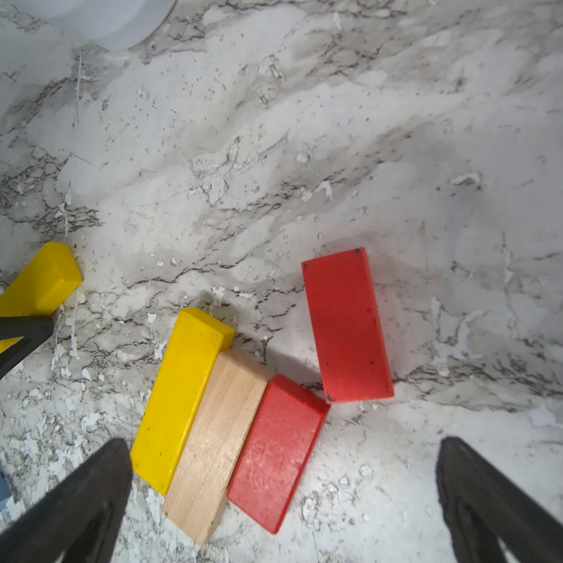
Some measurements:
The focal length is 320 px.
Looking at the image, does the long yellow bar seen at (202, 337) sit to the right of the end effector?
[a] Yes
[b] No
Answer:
b
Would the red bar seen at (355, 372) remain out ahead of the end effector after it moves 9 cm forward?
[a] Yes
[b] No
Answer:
b
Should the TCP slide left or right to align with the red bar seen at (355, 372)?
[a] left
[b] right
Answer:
b
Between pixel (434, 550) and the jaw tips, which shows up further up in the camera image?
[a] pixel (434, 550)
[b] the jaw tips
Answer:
b
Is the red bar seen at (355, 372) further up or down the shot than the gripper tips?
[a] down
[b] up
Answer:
b
